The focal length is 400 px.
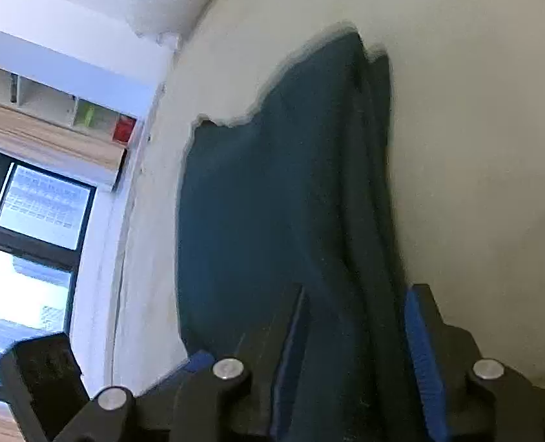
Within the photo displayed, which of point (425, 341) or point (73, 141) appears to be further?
point (73, 141)

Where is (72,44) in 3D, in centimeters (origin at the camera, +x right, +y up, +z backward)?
(-121.4, 96.7, -194.9)

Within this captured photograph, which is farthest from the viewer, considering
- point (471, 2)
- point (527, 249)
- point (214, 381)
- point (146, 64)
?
point (146, 64)

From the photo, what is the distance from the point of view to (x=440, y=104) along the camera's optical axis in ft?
0.647

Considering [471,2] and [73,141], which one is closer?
[471,2]

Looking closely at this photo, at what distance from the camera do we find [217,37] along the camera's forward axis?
0.825 metres

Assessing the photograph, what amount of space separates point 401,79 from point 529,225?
139 millimetres

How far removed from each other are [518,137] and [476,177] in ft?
0.091

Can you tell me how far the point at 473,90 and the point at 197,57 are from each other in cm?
89.1

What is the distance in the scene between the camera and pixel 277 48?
466 mm

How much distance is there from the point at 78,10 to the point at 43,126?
0.792m

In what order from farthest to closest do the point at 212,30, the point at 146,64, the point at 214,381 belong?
the point at 146,64 → the point at 212,30 → the point at 214,381

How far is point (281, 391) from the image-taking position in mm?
83

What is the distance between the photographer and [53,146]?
7.851 feet

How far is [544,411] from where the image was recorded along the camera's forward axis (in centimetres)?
6.0

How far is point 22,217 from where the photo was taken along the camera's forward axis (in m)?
2.346

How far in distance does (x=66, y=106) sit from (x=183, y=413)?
9.422 feet

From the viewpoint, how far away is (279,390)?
3.24 inches

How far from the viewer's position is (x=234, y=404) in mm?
79

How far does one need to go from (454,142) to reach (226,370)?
158 mm

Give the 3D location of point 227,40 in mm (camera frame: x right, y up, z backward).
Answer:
(-99, 344, -715)

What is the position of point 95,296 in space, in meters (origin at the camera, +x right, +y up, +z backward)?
(-1.170, -0.494, -2.389)

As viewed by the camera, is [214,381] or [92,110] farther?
[92,110]
